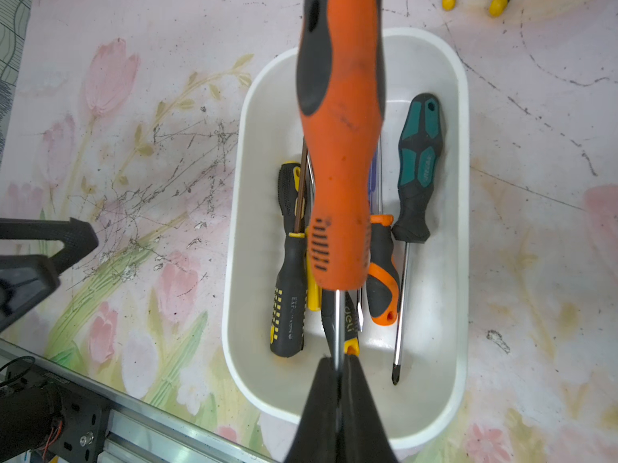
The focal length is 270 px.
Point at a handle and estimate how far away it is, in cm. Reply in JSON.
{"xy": [340, 68], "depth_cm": 6.7}
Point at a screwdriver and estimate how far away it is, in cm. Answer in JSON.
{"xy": [287, 328], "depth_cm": 21.8}
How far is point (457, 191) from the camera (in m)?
0.16
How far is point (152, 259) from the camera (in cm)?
32.2
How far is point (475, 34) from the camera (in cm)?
23.0
